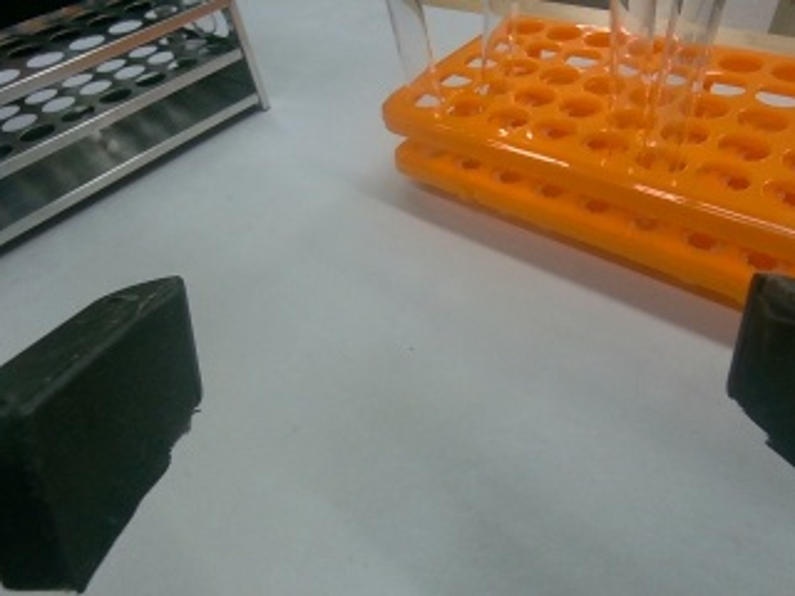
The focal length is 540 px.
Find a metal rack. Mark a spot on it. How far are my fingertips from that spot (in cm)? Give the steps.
Where the fingertips would meet: at (467, 329), depth: about 11.2 cm
Metal rack: at (43, 110), depth: about 29.7 cm
Ahead = object depth - fingertip depth = 29.7 - 11.2 = 18.5 cm
Right of the fingertips: about -22.0 cm
Down from the fingertips: about -11.1 cm
Distance = sqrt(ahead^2 + right^2 + down^2) = sqrt(18.5^2 + (-22.0)^2 + (-11.1)^2) = 30.8 cm
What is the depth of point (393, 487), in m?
0.17
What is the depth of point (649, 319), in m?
0.21
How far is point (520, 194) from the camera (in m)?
0.24
